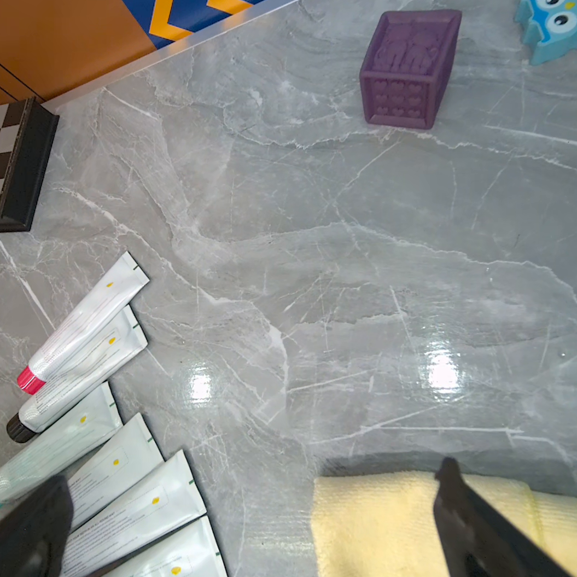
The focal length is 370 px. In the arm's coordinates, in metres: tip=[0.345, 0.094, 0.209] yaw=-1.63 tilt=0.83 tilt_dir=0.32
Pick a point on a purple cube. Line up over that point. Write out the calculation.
Purple cube: pixel (409, 70)
Where the gripper would land: (357, 439)
Gap right in the picture ≈ 0.062 m
Gap up in the picture ≈ 0.237 m
Picture right, in the arm's axes = (cos(yaw), sin(yaw)) = (cos(-1.63), sin(-1.63)) = (-0.059, -0.998)
Picture up, in the arm's axes = (-sin(yaw), cos(yaw)) = (0.998, -0.059)
Move = gap right × picture right + gap up × picture up = 0.062 × (-0.059, -0.998) + 0.237 × (0.998, -0.059) = (0.233, -0.076) m
New position = tip + move = (0.345, 0.094) + (0.233, -0.076) = (0.578, 0.018) m
Length of the move = √(0.233² + (-0.076)²) = 0.245 m
Lined up before the move (within 0.02 m)? 0.245 ≥ 0.02, so no
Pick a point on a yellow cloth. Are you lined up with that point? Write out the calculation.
Yellow cloth: pixel (375, 532)
Where the gripper would land: (357, 439)
Gap right in the picture ≈ 0.010 m
Gap up in the picture ≈ -0.049 m
Picture right, in the arm's axes = (cos(yaw), sin(yaw)) = (cos(-1.63), sin(-1.63)) = (-0.059, -0.998)
Picture up, in the arm's axes = (-sin(yaw), cos(yaw)) = (0.998, -0.059)
Move = gap right × picture right + gap up × picture up = 0.010 × (-0.059, -0.998) + (-0.049) × (0.998, -0.059) = (-0.049, -0.007) m
New position = tip + move = (0.345, 0.094) + (-0.049, -0.007) = (0.296, 0.087) m
Length of the move = √((-0.049)² + (-0.007)²) = 0.049 m
Lined up (within 0.02 m)? 0.049 ≥ 0.02, so no
